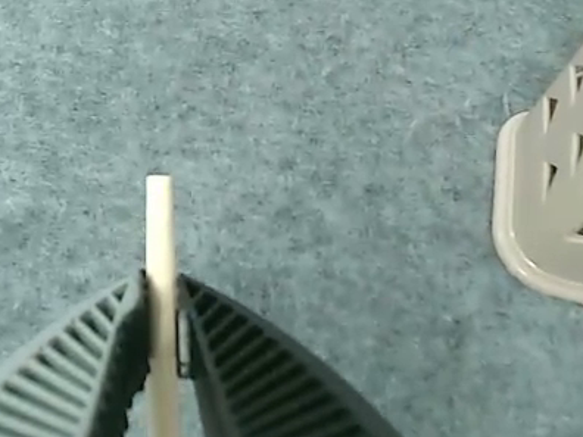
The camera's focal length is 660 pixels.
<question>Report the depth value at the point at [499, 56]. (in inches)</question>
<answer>10.5</answer>
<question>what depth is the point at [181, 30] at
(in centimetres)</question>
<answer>24.8</answer>
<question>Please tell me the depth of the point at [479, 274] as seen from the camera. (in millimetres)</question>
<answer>225</answer>
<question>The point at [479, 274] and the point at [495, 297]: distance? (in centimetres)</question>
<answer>0.9</answer>
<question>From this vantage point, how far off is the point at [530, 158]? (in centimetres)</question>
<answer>22.0</answer>
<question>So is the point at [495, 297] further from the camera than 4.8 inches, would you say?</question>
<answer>Yes</answer>
